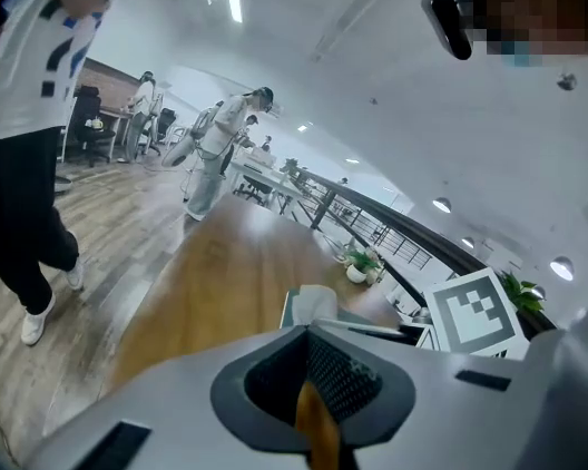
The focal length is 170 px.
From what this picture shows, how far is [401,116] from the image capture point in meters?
2.892

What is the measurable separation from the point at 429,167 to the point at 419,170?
281 mm

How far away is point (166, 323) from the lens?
15.3cm

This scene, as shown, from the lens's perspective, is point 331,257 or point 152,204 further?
point 152,204

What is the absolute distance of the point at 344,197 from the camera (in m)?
1.234

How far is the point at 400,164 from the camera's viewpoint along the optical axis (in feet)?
12.493

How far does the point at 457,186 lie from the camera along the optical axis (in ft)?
10.752

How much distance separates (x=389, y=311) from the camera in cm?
42.6

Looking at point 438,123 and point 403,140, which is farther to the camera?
point 403,140

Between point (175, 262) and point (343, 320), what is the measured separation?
0.304m

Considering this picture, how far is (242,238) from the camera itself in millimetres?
407

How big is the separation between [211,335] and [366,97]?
174.01 inches

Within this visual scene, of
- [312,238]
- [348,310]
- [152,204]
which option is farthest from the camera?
[152,204]

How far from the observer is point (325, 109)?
3.303 meters

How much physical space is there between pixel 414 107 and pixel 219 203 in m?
4.116

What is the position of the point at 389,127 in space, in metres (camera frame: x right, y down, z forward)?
(2.156, -2.528, 3.227)

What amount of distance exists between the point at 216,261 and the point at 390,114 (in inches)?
174.92

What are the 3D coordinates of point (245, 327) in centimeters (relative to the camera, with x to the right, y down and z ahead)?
(-6.6, 12.3, 20.3)

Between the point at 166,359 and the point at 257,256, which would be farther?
the point at 257,256

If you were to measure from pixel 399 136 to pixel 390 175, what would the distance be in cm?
110.9

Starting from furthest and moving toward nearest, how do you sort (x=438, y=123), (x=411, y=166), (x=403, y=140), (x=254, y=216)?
(x=411, y=166)
(x=403, y=140)
(x=438, y=123)
(x=254, y=216)

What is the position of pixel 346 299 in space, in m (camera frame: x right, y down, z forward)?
(0.130, 0.158, 0.387)

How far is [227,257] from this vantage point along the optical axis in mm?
316
